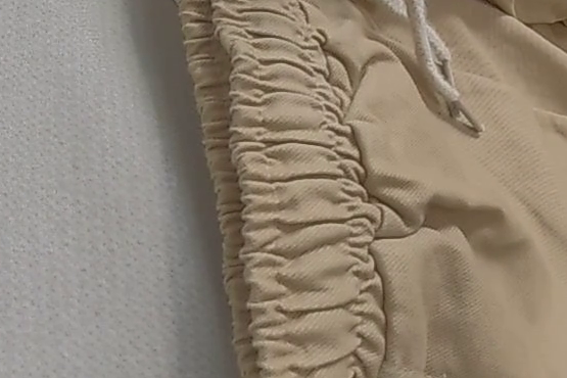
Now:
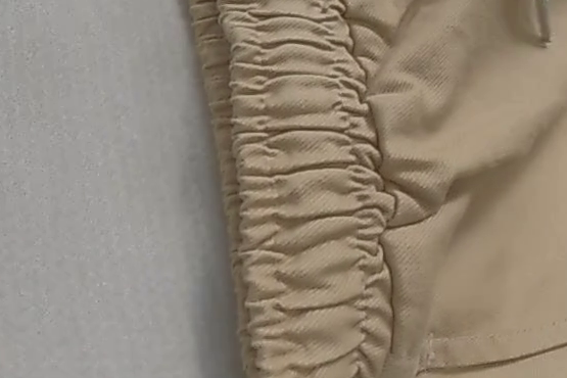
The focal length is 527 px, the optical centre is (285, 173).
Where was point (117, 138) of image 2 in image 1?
[64, 368]
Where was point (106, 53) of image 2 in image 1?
[57, 265]
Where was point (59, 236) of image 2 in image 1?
out of view
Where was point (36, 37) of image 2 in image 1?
out of view
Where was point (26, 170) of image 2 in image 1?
out of view
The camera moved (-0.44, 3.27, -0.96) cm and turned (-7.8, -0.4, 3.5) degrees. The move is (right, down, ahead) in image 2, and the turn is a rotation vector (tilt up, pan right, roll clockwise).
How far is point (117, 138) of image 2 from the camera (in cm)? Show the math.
Match in image 1: (64, 368)
Lens distortion: too large to triangulate
Estimated depth ≈ 10.3 cm
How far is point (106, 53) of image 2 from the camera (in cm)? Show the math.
Match in image 1: (57, 265)
Lens distortion: too large to triangulate
Estimated depth ≈ 10.8 cm
